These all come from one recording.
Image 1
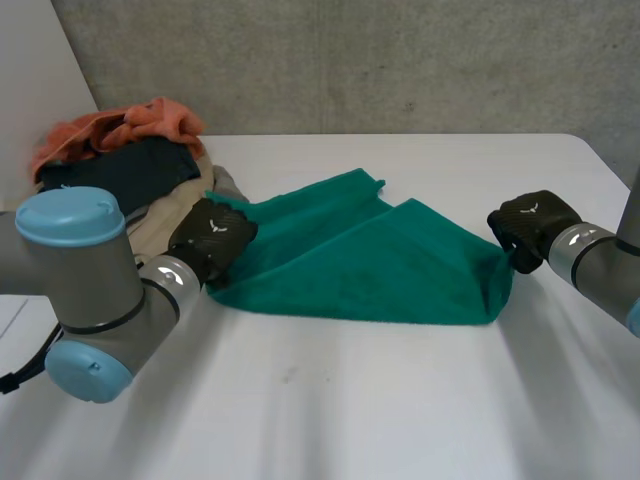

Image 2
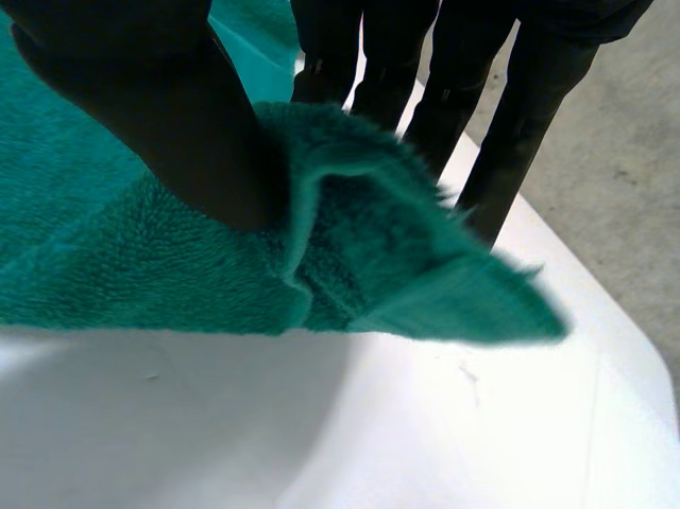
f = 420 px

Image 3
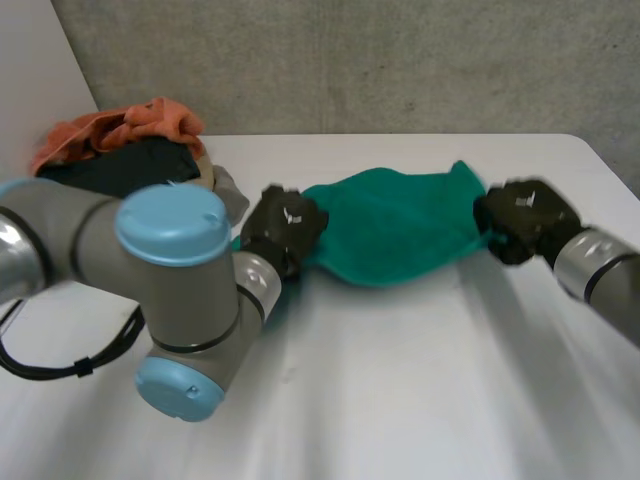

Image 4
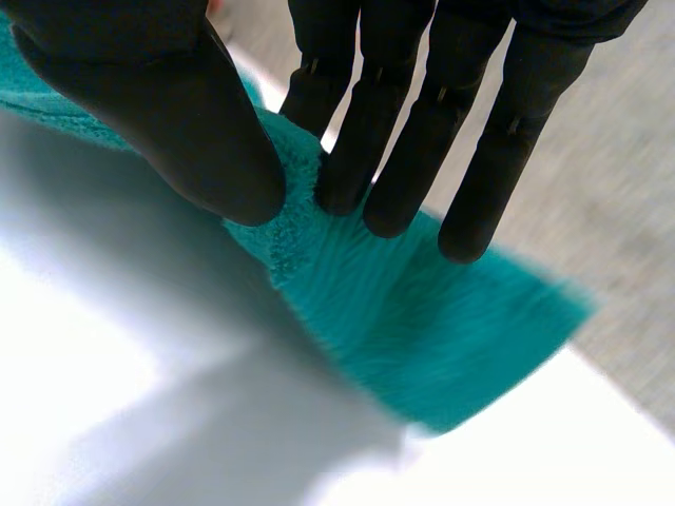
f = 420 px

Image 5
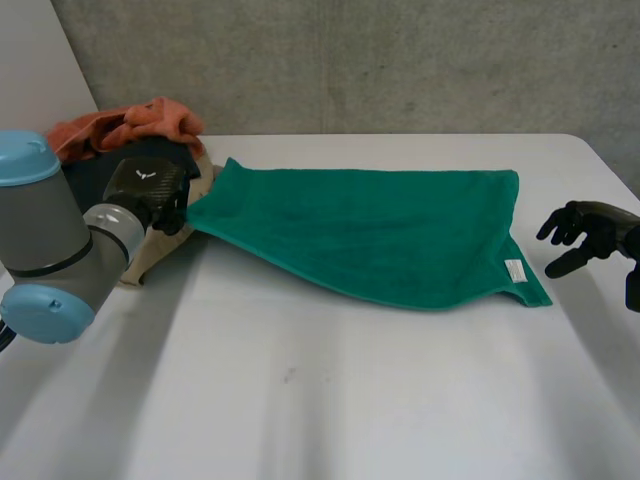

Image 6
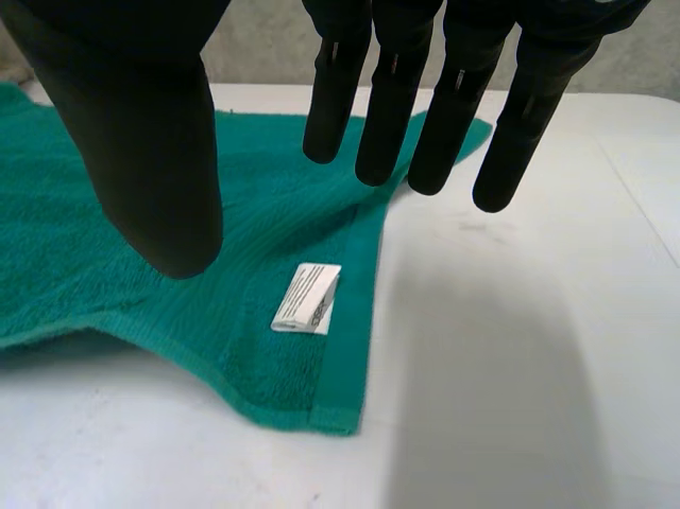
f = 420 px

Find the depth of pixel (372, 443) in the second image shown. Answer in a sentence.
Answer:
The distance from the camera to pixel (372, 443) in the second image shown is 8.1 inches.
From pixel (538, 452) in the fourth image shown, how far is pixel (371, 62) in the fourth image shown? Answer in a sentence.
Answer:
Pixel (371, 62) in the fourth image shown lies at a distance from pixel (538, 452) in the fourth image shown of about 14.0 inches.
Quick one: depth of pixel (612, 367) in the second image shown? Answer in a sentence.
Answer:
Along the camera's viewing axis, pixel (612, 367) in the second image shown is 16.7 inches out.
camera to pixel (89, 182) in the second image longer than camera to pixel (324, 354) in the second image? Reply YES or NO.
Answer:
NO
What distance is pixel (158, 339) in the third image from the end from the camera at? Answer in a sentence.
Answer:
Pixel (158, 339) in the third image from the end sits 8.2 inches from the camera.
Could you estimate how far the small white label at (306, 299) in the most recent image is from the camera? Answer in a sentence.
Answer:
The camera sees the small white label at (306, 299) in the most recent image at a depth of 8.4 inches.
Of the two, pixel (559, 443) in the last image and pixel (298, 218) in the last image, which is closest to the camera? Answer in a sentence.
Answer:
When pixel (559, 443) in the last image and pixel (298, 218) in the last image are compared by distance to the camera, the closer is pixel (559, 443) in the last image.
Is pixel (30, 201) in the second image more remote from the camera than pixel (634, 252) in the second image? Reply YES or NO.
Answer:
NO
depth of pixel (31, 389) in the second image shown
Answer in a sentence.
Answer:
Along the camera's viewing axis, pixel (31, 389) in the second image shown is 5.6 inches out.
